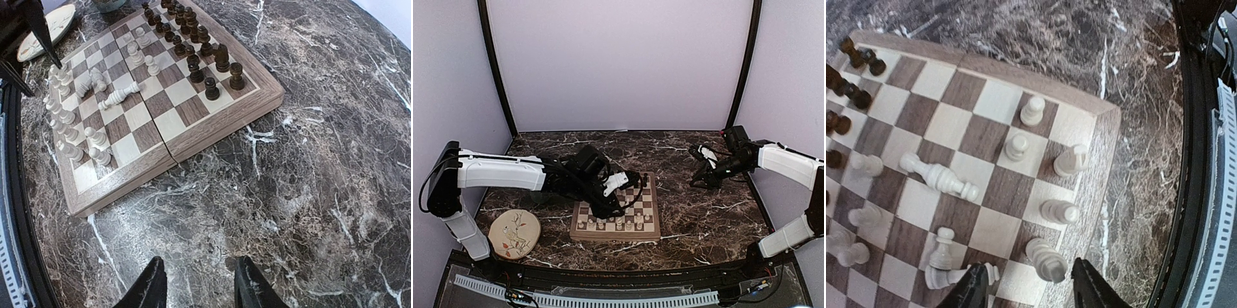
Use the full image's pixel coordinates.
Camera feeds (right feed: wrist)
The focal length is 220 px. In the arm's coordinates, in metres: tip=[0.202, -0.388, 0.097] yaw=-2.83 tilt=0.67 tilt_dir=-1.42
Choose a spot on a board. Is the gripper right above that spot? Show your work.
Board: at (1083, 123)
Where the gripper would land: (1021, 250)
Error right in the image ≈ 0.050 m
Error up in the image ≈ 0.095 m
Image right, in the arm's axes = (cos(yaw), sin(yaw)) = (cos(-2.83), sin(-2.83)) = (-0.952, -0.307)
Image up, in the arm's axes = (-sin(yaw), cos(yaw)) = (0.307, -0.952)
Move = error right · image right + error up · image up = 0.050 · (-0.952, -0.307) + 0.095 · (0.307, -0.952) = (-0.018, -0.106) m
New position = tip + move = (0.202, -0.388) + (-0.018, -0.106) = (0.184, -0.494) m
Length of the move = √((-0.018)² + (-0.106)²) = 0.108 m
Lined up (within 0.02 m)? 0.108 ≥ 0.02, so no
